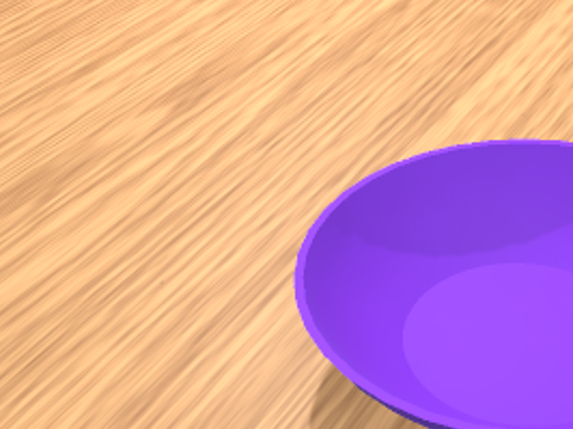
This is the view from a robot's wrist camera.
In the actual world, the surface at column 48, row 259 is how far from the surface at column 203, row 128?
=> 11.2 centimeters
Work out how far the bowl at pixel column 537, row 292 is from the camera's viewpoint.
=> 31.1 centimeters
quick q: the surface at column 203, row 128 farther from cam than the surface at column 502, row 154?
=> yes
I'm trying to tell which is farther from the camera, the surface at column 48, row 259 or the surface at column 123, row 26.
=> the surface at column 123, row 26
